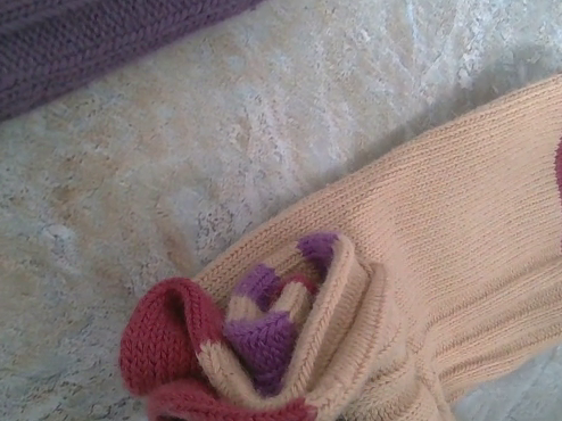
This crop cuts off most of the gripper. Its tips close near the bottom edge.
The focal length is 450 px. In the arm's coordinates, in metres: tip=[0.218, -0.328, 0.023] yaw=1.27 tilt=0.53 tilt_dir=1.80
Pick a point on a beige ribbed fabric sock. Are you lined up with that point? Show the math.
Beige ribbed fabric sock: at (479, 246)
Spot straight below the gripper: (238, 375)
Offset right in the picture ≈ 0.072 m
Offset up in the picture ≈ 0.028 m
Picture right, in the arm's axes = (cos(yaw), sin(yaw)) = (cos(1.27), sin(1.27)) = (0.296, 0.955)
Picture up, in the arm's axes = (-sin(yaw), cos(yaw)) = (-0.955, 0.296)
Move = offset right · picture right + offset up · picture up = 0.072 · (0.296, 0.955) + 0.028 · (-0.955, 0.296) = (-0.005, 0.077) m
New position = tip + move = (0.218, -0.328) + (-0.005, 0.077) = (0.213, -0.251) m
Distance to move = √((-0.005)² + 0.077²) = 0.077 m
Lined up (within 0.02 m)? 0.077 ≥ 0.02, so no
